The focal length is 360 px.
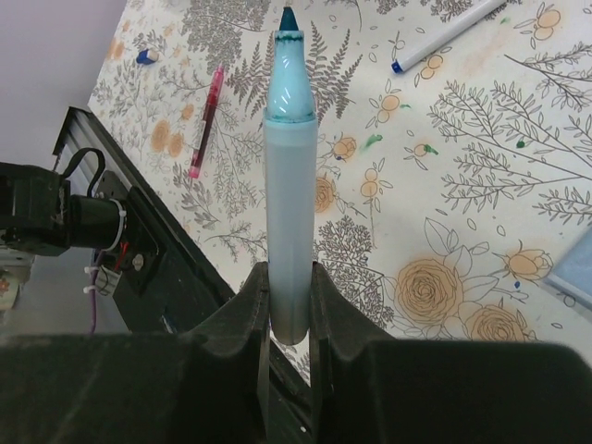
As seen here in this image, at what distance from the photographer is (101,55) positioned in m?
0.61

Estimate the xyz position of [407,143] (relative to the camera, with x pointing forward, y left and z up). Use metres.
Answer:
(0.237, -0.073, 0.054)

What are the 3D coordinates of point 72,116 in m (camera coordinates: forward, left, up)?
(0.634, 0.395, 0.194)

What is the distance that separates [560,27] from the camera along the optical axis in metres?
0.19

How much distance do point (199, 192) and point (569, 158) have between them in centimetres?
30.4

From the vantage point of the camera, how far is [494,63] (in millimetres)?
210

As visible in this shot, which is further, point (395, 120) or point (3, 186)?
point (3, 186)

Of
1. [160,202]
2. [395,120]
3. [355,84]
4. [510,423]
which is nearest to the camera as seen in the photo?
[510,423]

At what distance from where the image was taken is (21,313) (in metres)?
0.68

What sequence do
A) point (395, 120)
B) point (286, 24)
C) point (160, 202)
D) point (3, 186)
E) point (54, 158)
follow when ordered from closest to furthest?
point (286, 24) < point (395, 120) < point (3, 186) < point (160, 202) < point (54, 158)

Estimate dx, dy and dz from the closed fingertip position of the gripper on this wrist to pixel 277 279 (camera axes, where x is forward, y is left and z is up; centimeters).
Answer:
(-3.5, 0.4, 0.2)

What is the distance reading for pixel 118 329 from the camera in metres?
0.44

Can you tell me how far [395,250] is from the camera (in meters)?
0.23

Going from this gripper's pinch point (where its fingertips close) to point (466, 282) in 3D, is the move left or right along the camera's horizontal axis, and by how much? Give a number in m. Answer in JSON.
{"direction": "right", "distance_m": 0.097}

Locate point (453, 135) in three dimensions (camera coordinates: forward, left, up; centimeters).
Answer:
(21.9, -9.5, 5.5)

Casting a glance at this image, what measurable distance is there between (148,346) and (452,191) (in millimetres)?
213

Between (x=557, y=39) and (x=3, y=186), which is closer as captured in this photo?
(x=557, y=39)

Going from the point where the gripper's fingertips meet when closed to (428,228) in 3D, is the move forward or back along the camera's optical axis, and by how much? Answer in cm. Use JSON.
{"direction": "forward", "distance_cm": 7.2}

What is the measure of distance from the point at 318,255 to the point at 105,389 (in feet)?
0.79

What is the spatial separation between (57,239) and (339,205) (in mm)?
306

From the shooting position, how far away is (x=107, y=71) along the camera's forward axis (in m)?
0.57

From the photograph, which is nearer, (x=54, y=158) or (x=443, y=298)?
(x=443, y=298)

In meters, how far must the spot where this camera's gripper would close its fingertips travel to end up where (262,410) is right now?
0.07

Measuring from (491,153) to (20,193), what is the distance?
1.335 feet

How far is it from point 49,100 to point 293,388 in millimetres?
624

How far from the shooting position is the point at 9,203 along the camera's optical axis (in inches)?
13.46

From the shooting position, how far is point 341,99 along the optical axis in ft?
0.90
